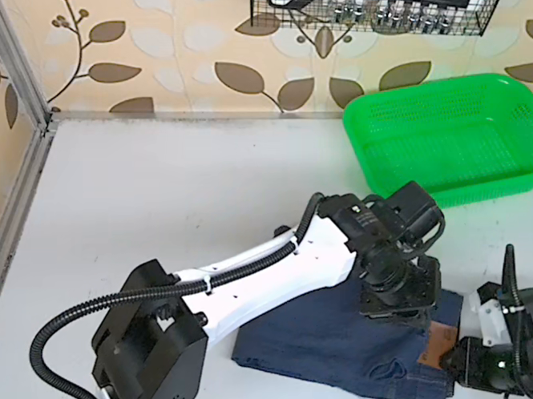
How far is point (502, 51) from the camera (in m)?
1.14
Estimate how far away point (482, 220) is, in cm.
106.4
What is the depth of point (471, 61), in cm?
116.5
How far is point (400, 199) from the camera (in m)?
0.67
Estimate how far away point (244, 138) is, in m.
1.21
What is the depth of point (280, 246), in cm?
56.3
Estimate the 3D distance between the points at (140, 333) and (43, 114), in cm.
86.0
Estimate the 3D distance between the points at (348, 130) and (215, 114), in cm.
31.1
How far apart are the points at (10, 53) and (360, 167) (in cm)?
70.0
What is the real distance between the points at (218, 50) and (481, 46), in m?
0.51
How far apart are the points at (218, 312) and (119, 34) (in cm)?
77.1
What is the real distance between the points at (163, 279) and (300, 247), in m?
0.14
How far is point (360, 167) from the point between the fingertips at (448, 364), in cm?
35.4
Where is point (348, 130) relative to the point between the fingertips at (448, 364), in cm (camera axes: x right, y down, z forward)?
-13.1, -37.1, 19.9
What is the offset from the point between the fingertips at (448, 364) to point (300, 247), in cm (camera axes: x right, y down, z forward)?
-23.2, -21.8, -32.5
